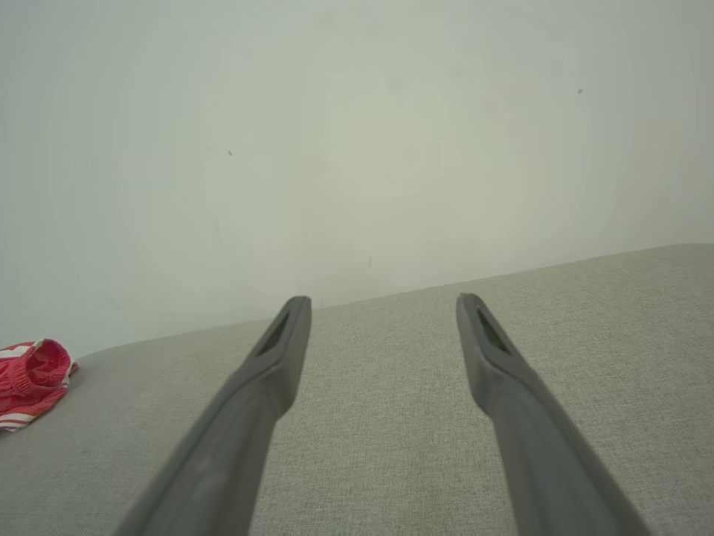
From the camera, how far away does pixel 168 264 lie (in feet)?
2.534

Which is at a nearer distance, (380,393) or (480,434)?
(480,434)

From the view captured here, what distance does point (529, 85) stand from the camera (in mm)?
528

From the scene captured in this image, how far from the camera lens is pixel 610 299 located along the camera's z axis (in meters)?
0.343

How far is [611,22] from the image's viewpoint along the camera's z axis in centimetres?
47.5

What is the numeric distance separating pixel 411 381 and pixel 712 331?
25.4 cm

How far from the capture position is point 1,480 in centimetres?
37.0

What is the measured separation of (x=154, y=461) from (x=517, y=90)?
64.2cm

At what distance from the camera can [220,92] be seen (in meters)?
0.625

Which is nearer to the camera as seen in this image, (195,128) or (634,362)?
(634,362)

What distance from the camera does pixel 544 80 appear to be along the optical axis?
0.521 meters

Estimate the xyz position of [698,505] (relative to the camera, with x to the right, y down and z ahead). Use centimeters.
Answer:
(17.9, 12.6, 16.7)

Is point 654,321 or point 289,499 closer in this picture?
point 289,499

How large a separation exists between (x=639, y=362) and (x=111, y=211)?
0.873 m

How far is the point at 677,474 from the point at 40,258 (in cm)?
108.8

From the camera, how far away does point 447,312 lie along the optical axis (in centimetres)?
41.0

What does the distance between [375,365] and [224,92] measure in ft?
1.734

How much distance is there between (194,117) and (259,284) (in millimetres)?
320

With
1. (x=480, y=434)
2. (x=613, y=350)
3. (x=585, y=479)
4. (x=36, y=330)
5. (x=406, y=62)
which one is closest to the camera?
(x=585, y=479)

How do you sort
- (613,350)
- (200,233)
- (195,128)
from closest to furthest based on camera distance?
(613,350) → (195,128) → (200,233)

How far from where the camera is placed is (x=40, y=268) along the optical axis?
2.767 ft

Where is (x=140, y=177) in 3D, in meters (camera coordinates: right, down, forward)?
(-0.400, -0.169, 0.712)

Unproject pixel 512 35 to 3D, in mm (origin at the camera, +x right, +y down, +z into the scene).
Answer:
(228, -345, 509)
